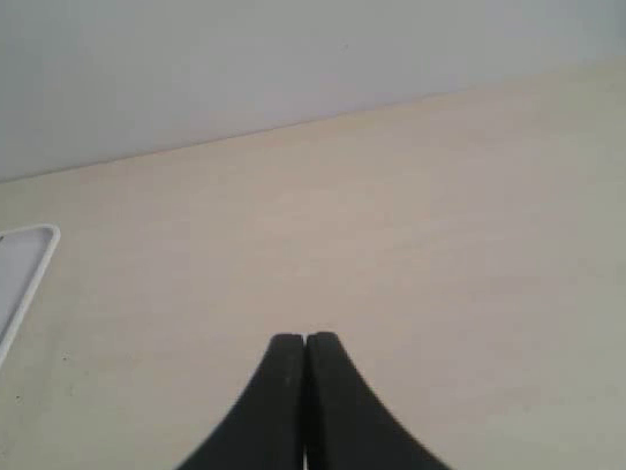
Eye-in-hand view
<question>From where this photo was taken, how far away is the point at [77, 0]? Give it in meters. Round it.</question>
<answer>0.54 m</answer>
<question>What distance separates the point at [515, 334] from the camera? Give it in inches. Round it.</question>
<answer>14 in</answer>
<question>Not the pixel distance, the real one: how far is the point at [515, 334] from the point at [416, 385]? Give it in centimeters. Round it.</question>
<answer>7 cm</answer>
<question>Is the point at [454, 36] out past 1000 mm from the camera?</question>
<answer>No</answer>
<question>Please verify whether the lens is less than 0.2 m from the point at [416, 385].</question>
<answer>No</answer>
